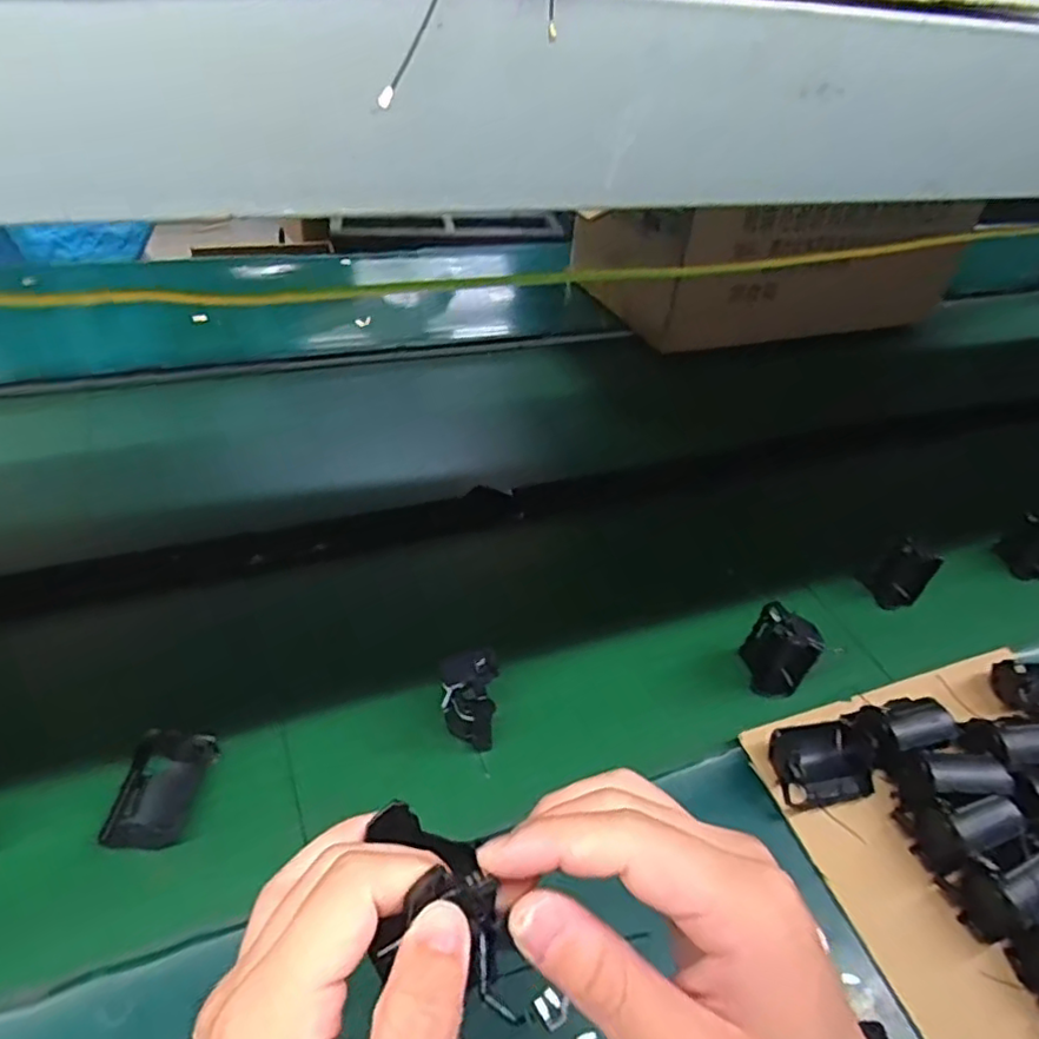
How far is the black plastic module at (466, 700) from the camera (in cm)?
53.2
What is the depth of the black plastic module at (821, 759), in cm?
52.6
